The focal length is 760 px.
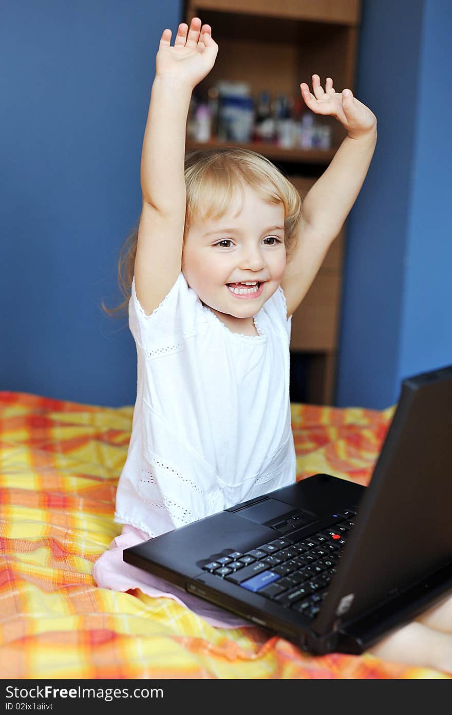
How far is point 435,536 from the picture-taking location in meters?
0.75

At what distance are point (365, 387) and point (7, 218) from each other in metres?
1.15

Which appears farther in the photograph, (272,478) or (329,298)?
(329,298)

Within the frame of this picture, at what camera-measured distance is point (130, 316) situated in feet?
3.52

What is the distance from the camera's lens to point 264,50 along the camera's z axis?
8.63ft

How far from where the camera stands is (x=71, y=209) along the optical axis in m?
2.11

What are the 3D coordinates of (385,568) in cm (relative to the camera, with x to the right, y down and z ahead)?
(14, 19, 68)

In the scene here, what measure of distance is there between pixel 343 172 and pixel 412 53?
1044mm

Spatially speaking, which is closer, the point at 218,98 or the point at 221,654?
the point at 221,654

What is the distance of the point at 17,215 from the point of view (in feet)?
6.75

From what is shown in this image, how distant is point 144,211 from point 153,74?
1.24 m

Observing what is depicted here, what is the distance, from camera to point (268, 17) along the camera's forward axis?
225cm

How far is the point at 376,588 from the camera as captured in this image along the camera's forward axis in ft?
2.26

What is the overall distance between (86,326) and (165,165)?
4.19 ft

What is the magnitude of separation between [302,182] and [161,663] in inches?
69.9

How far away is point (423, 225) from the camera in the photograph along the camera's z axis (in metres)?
2.14

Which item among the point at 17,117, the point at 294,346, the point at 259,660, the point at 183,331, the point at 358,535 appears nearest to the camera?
the point at 358,535

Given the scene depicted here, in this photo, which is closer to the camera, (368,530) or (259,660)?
(368,530)

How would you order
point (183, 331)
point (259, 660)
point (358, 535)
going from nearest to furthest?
1. point (358, 535)
2. point (259, 660)
3. point (183, 331)

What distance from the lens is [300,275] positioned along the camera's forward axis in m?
1.28

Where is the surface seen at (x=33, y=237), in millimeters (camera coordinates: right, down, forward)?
(-526, -330, 2076)

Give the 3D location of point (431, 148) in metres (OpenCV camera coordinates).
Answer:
(0.57, -0.58, 2.11)

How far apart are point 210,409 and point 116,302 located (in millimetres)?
1160
